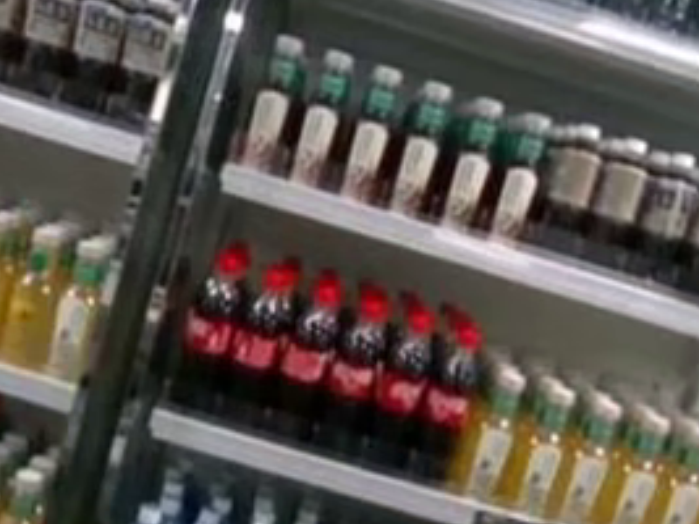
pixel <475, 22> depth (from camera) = 51.8 inches
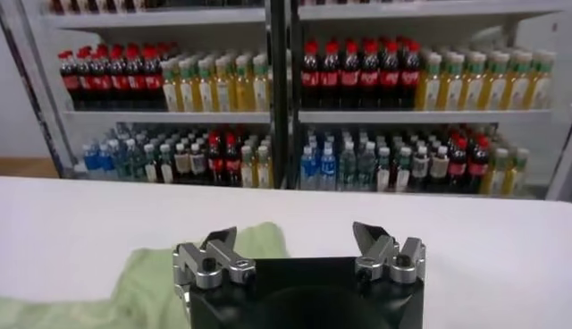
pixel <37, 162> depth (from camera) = 84.2 inches
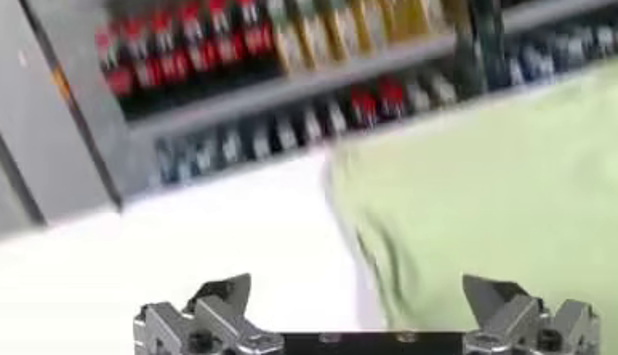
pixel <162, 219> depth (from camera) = 18.7 inches
